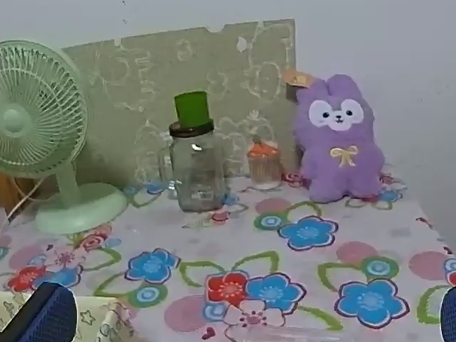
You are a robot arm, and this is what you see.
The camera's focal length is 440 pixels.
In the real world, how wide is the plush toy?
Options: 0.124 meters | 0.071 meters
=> 0.124 meters
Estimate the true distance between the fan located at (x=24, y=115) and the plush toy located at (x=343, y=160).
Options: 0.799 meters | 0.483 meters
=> 0.483 meters
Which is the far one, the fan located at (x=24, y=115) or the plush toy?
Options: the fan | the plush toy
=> the plush toy
